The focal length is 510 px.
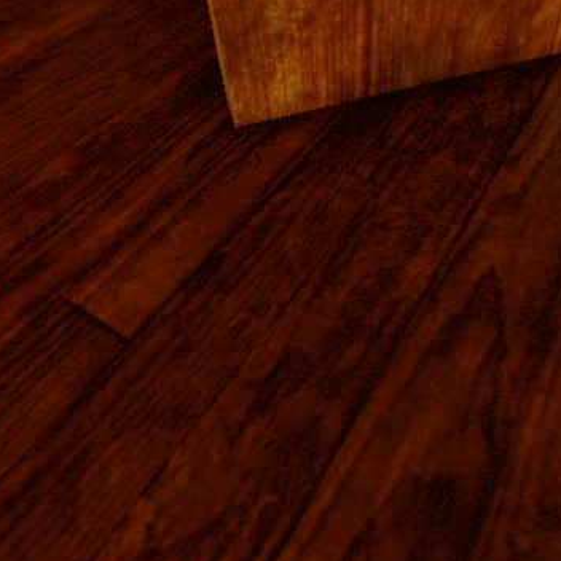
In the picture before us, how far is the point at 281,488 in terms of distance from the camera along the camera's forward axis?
1.68ft

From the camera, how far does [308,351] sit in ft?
1.97

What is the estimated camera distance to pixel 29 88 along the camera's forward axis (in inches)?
42.3

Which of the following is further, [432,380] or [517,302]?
[517,302]

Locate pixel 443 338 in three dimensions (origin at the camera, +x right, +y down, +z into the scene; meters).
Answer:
(0.18, 0.06, 0.59)

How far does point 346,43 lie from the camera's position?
0.82 m

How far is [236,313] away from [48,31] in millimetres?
1095

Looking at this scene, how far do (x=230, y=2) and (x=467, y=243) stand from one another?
49 centimetres

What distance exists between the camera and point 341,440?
21.0 inches

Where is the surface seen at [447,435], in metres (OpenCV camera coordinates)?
(0.16, 0.15, 0.53)

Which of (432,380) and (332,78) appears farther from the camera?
(332,78)

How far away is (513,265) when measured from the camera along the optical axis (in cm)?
64

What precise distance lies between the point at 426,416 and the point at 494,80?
0.66m

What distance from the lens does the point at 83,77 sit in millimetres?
1081

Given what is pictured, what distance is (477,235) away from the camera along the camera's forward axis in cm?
68

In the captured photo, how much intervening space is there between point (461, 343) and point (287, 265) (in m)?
0.23

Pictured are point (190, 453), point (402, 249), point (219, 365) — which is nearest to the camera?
point (190, 453)

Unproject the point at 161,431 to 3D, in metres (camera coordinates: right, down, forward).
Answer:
(-0.13, 0.16, 0.56)

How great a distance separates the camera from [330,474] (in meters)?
0.51

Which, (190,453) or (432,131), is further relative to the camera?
(432,131)

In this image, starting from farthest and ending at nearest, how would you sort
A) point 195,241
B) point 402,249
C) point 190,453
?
point 195,241 → point 402,249 → point 190,453

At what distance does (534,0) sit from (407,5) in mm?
236

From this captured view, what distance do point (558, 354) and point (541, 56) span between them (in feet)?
2.13
